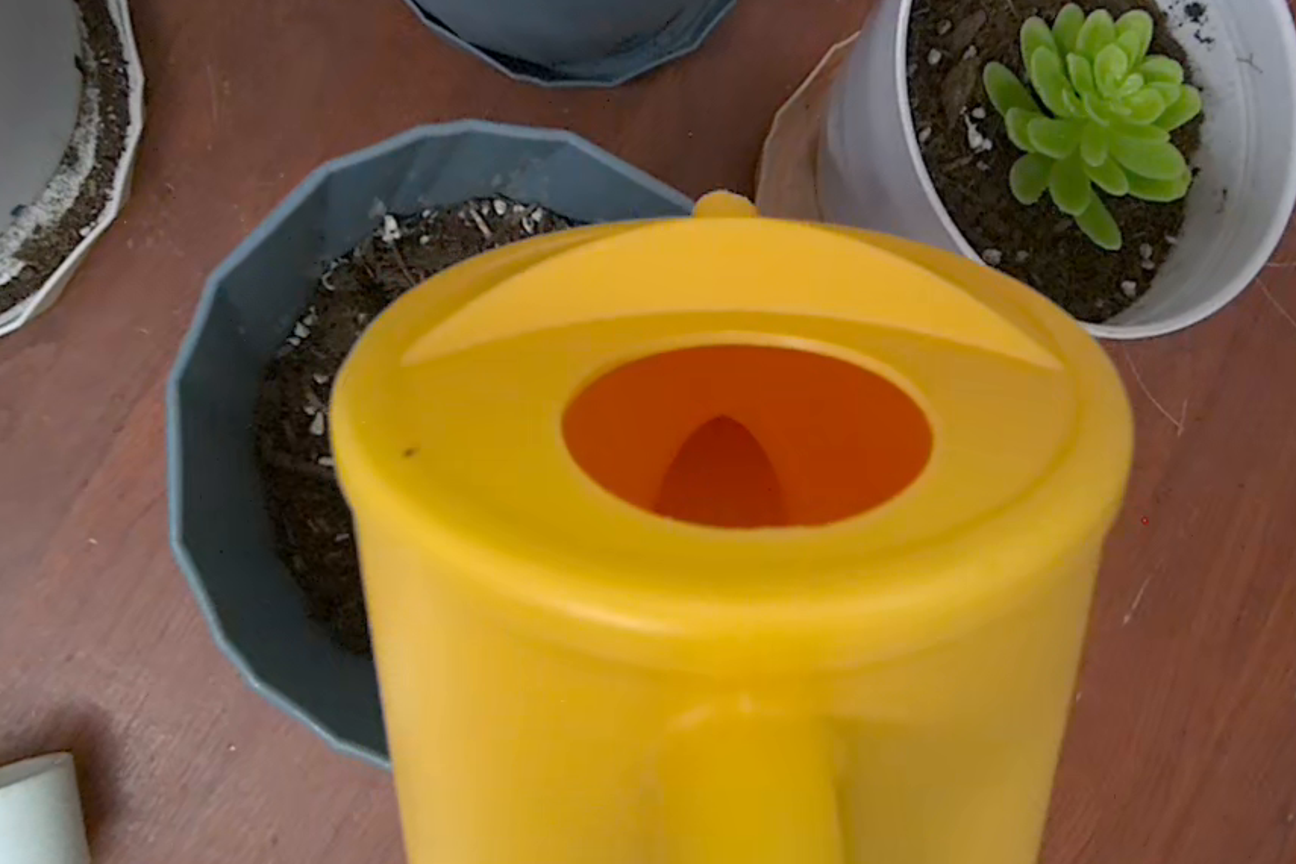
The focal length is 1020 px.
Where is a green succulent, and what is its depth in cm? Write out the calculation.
Position in the image: (1107, 100)
Endpoints: (1027, 20), (1141, 198)
Apparent size = √((1141 - 1027)² + (198 - 20)²) = 211 px
Real size ≈ 5.8 cm
Depth = focal length · real size / apparent size = 1020 · 5.8 / 211 = 28.0 cm
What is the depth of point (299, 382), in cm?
26.5
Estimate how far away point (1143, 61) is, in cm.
29.8
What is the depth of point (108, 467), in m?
0.320
